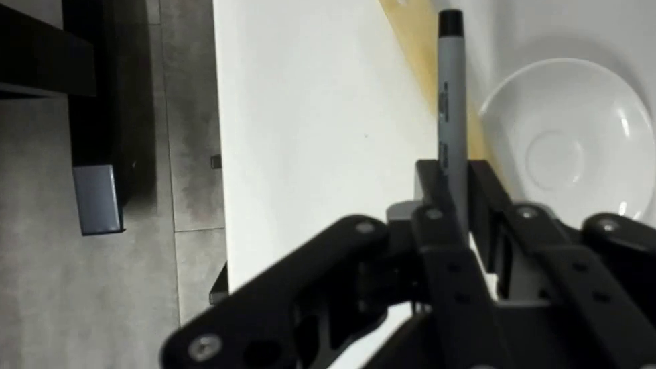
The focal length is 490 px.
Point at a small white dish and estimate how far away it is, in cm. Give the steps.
Location: (554, 161)
Endpoints: (493, 152), (652, 130)
Apparent span = sqrt((652 - 493)^2 + (152 - 130)^2) = 161 px
Physical span: about 10.0 cm
Distance = focal length * physical span / apparent span = 490 * 10.0 / 161 = 30.4 cm
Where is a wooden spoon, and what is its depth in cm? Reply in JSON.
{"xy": [403, 13], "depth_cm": 25.4}
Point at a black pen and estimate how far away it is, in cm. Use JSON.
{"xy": [451, 94], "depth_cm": 16.5}
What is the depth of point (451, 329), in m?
0.078
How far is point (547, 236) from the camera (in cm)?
11.4
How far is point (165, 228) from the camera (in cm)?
106.2
